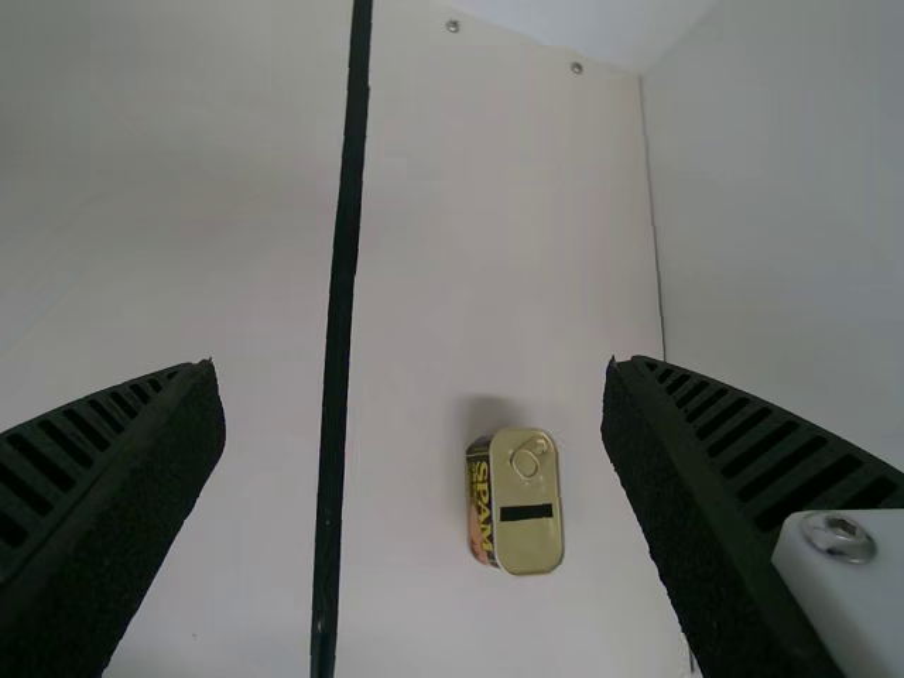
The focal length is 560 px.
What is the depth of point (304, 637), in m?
0.360
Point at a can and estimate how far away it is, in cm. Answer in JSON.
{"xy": [513, 465], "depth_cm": 39.6}
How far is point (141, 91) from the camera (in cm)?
40.8
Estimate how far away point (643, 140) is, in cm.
59.4
